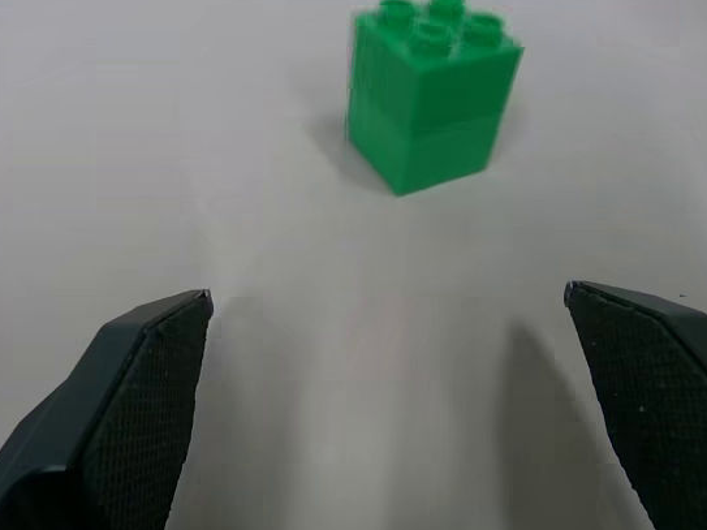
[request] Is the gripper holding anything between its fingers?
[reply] No, there is nothing between the gripper's fingers.
[request] For this image, determine the depth of point (314, 185).
[reply] ~14.7 cm
[request] I want to know how far the green cube at (431, 90) is from the camera.
[reply] ~12.8 cm
[request] Measure how far the green cube at (431, 90) and point (324, 181) are from each other.
[reply] ~3.9 cm
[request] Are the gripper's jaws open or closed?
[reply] The gripper's jaws are open.
[request] Tell me the distance between the camera and point (263, 434).
[reply] ~9.5 cm
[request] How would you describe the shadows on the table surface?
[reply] Soft and diffuse
